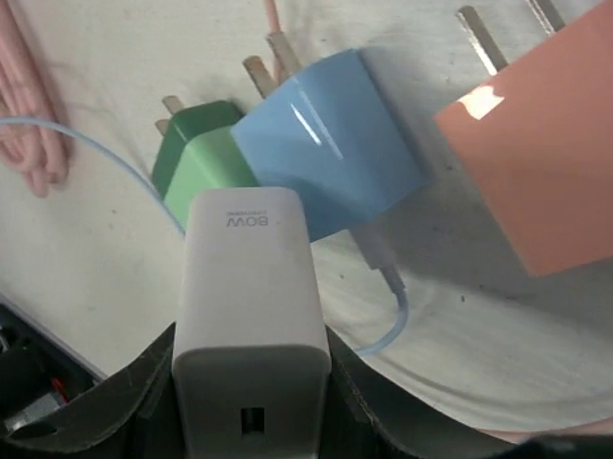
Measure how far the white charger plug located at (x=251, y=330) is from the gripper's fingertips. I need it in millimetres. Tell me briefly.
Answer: Measured from the fingertips, the white charger plug located at (x=251, y=330) is 40 mm away.
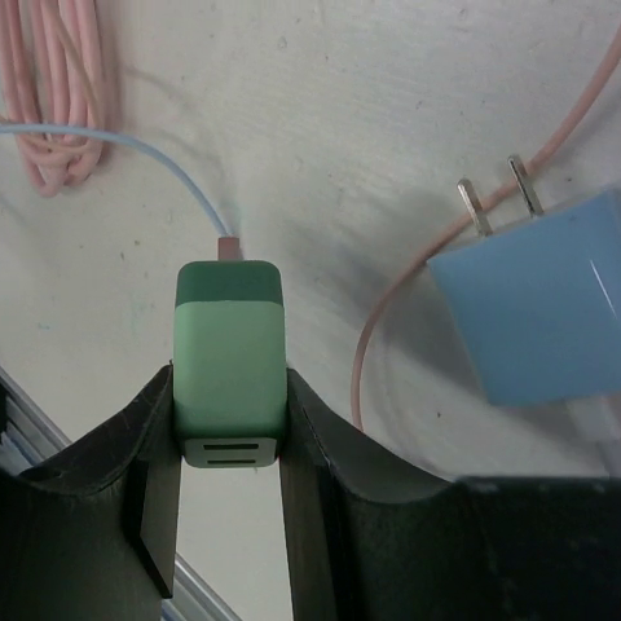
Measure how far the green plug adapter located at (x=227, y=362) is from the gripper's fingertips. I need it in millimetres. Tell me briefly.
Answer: Measured from the fingertips, the green plug adapter located at (x=227, y=362) is 28 mm away.
